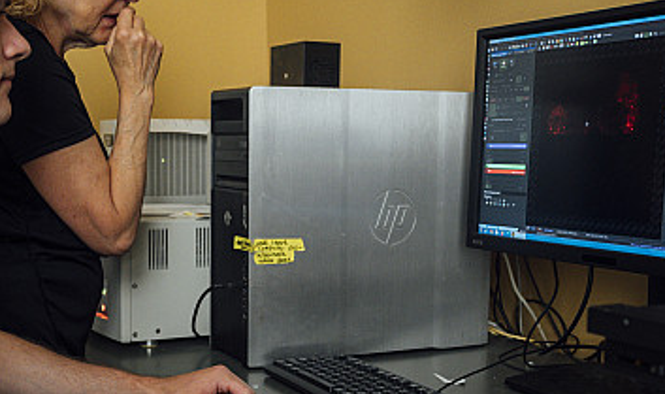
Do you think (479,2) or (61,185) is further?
(479,2)

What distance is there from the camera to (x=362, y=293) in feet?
4.45

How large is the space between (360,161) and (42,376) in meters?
0.58

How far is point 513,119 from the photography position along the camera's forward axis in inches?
52.5

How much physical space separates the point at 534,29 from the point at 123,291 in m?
0.78

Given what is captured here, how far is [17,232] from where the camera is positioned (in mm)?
1244

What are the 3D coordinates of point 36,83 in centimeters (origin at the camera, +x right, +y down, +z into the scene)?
(-43, -16, 121)

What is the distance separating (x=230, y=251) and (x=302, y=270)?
12 centimetres

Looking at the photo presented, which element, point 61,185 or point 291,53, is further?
point 291,53

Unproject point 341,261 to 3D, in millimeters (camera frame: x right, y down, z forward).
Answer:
(13, 100, 1332)

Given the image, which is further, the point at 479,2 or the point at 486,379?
the point at 479,2

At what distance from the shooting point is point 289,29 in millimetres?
2285

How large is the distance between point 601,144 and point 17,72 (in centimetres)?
82

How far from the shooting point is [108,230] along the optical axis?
1.27 m

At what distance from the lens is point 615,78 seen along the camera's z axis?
1.18m

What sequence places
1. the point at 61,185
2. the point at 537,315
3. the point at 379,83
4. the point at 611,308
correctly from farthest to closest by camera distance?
the point at 379,83, the point at 537,315, the point at 61,185, the point at 611,308

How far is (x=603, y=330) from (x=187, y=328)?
0.98 m

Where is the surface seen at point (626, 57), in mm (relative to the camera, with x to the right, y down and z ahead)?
(382, -182, 1163)

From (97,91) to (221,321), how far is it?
3.27ft

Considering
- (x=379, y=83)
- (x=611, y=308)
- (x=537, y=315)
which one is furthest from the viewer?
(x=379, y=83)

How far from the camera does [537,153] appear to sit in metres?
1.29

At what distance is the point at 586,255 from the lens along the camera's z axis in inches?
47.8

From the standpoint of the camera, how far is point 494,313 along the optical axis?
161cm
